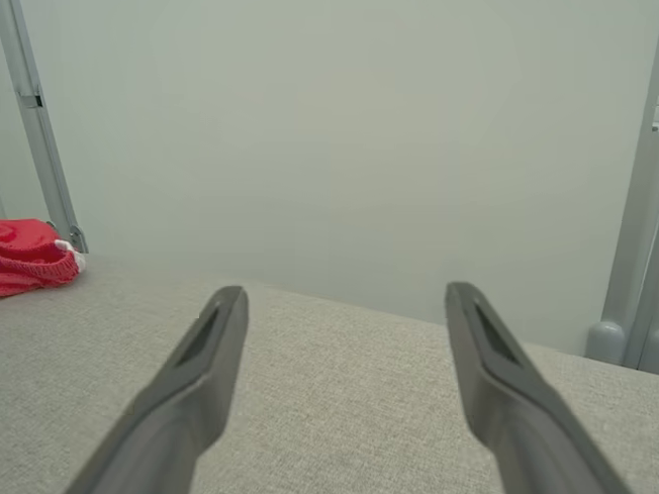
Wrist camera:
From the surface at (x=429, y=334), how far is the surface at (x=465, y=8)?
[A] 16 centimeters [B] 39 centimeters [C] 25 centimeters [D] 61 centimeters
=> [B]
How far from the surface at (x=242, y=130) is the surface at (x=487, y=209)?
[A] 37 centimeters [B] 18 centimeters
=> [A]
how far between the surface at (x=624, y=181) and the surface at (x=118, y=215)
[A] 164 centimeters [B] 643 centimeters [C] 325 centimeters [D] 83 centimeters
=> [D]
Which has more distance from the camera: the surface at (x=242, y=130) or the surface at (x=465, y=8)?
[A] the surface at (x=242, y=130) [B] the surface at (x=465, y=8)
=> [A]
